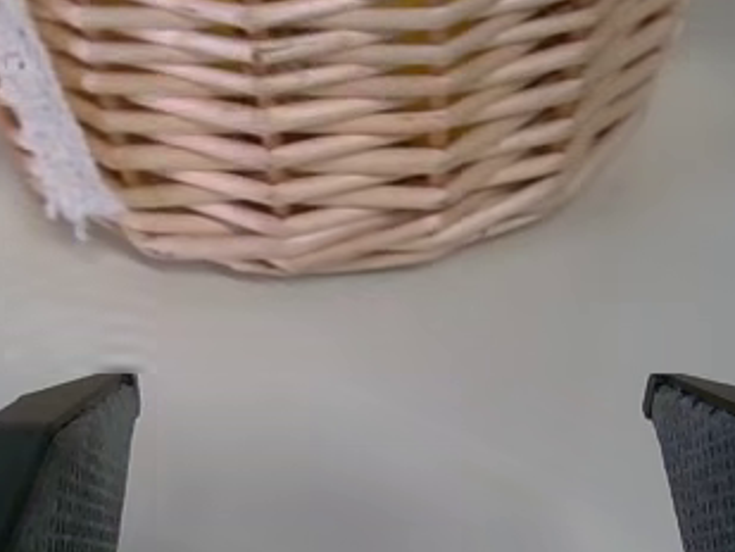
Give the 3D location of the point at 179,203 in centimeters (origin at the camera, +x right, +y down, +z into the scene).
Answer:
(-4.2, -1.6, 20.7)

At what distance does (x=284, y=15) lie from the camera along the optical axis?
17.2cm

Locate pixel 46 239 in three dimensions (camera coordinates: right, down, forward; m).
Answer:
(-0.081, -0.009, 0.234)

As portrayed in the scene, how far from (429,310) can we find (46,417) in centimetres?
14.1

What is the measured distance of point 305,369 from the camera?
0.666 ft

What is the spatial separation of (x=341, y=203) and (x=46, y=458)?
5.47 inches

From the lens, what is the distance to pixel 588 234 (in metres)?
0.230

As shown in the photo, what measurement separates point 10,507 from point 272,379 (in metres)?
0.135

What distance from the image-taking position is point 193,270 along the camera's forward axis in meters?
0.225

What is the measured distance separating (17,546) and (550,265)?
17.3 cm

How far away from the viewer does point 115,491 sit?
94 millimetres

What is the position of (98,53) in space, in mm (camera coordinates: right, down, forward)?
(-52, -43, 182)

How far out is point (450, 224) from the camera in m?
0.219

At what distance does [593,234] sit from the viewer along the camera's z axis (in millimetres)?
230

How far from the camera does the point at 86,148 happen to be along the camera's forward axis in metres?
0.194

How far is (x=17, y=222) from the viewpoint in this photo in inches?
9.41
